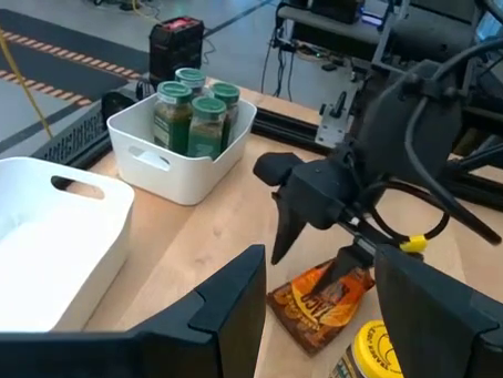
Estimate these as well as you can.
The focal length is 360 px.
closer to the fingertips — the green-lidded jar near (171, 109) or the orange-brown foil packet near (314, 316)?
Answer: orange-brown foil packet
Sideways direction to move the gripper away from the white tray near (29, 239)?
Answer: right
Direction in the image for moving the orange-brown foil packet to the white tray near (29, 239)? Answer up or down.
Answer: up
